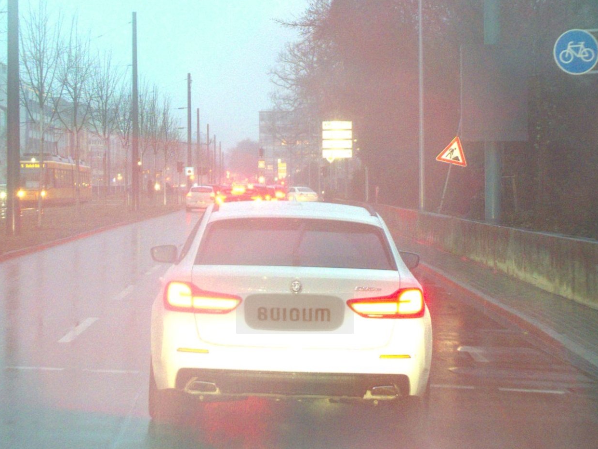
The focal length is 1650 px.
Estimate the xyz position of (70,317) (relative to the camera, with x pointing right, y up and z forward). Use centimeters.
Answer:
(-135, -54, 968)

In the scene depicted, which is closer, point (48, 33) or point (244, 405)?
point (244, 405)

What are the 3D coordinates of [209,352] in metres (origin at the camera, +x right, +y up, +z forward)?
(-0.53, -0.75, 9.70)

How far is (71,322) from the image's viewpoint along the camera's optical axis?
381 inches

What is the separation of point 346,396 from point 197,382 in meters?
0.88

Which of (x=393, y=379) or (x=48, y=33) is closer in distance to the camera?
(x=393, y=379)

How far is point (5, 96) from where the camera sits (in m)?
32.5

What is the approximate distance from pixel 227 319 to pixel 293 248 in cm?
57

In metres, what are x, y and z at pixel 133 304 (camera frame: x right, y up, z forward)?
(-0.97, -0.47, 9.64)

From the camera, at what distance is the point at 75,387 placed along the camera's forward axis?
31.5ft

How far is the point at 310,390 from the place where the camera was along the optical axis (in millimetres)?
9642

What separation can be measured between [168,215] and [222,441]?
1.35 metres

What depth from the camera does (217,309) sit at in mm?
9647

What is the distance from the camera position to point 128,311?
9686 mm

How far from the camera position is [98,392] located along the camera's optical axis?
9.57 meters

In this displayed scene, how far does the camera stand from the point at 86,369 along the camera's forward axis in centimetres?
967

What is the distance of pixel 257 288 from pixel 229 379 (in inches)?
22.1

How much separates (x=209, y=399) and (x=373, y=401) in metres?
0.97

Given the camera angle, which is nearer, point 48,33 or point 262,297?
point 262,297

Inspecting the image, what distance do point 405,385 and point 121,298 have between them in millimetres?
1743

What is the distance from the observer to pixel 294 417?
972 cm
